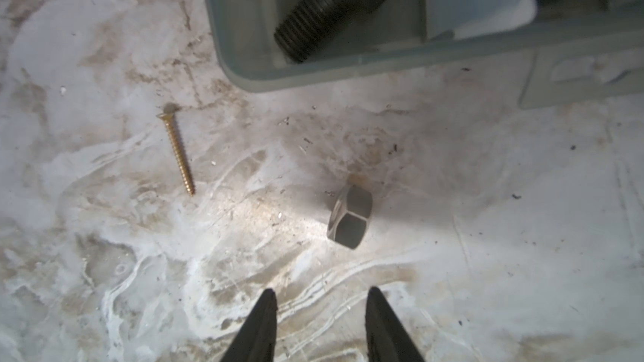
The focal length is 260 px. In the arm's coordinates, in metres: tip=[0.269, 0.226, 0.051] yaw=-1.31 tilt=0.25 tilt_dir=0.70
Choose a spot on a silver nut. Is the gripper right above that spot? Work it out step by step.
Silver nut: at (351, 211)
Spot straight below the gripper: (327, 245)
Gap right in the picture ≈ 0.012 m
Gap up in the picture ≈ 0.029 m
Picture right, in the arm's axes = (cos(yaw), sin(yaw)) = (cos(-1.31), sin(-1.31)) = (0.258, -0.966)
Picture up, in the arm's axes = (-sin(yaw), cos(yaw)) = (0.966, 0.258)
Move = gap right · picture right + gap up · picture up = 0.012 · (0.258, -0.966) + 0.029 · (0.966, 0.258) = (0.031, -0.004) m
New position = tip + move = (0.269, 0.226) + (0.031, -0.004) = (0.300, 0.222) m
Length of the move = √(0.031² + (-0.004)²) = 0.031 m
Lined up (within 0.02 m)? 0.031 ≥ 0.02, so no
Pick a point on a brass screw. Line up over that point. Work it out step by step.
Brass screw: at (167, 117)
Spot straight below the gripper: (327, 245)
Gap right in the picture ≈ -0.073 m
Gap up in the picture ≈ 0.061 m
Picture right, in the arm's axes = (cos(yaw), sin(yaw)) = (cos(-1.31), sin(-1.31)) = (0.258, -0.966)
Picture up, in the arm's axes = (-sin(yaw), cos(yaw)) = (0.966, 0.258)
Move = gap right · picture right + gap up · picture up = -0.073 · (0.258, -0.966) + 0.061 · (0.966, 0.258) = (0.040, 0.086) m
New position = tip + move = (0.269, 0.226) + (0.040, 0.086) = (0.309, 0.312) m
Length of the move = √(0.040² + 0.086²) = 0.095 m
Lined up already (within 0.02 m)? 0.095 ≥ 0.02, so no
